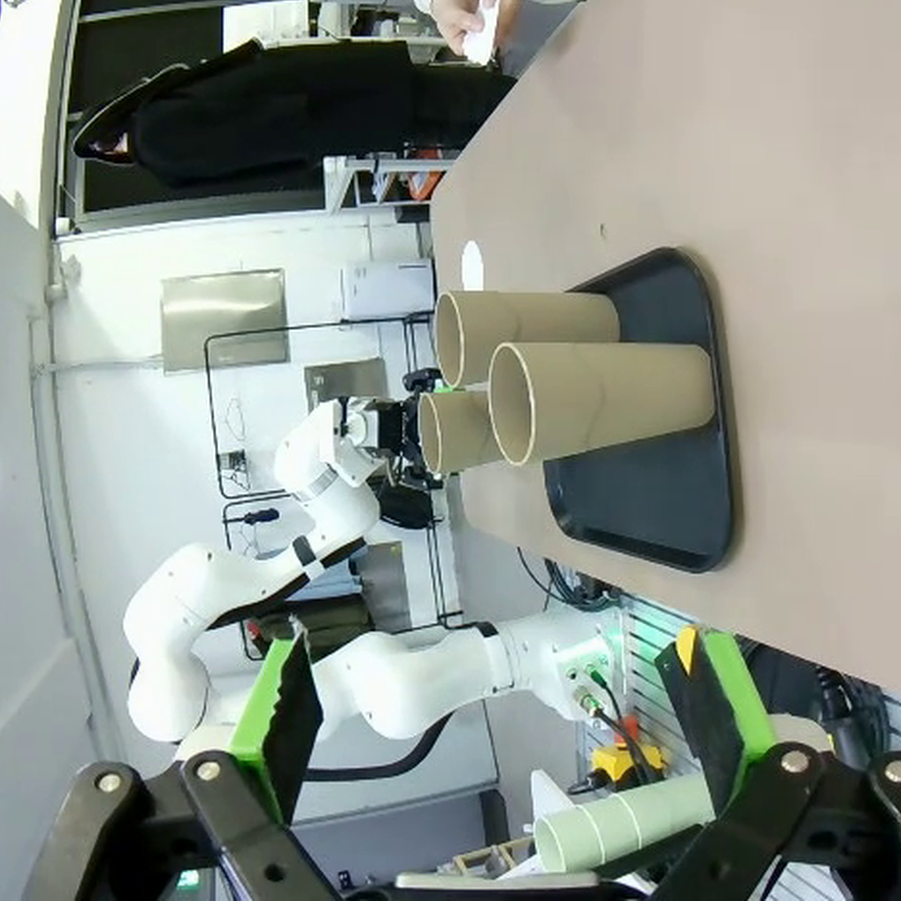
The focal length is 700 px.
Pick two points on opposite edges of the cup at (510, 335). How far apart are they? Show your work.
Actual span ≈ 16.7 cm
Edges: (438, 340), (618, 328)
Span in pixels = √((618 - 438)² + (340 - 328)²) = 180 px
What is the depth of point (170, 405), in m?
3.98
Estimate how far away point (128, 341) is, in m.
3.91
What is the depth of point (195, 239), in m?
4.03
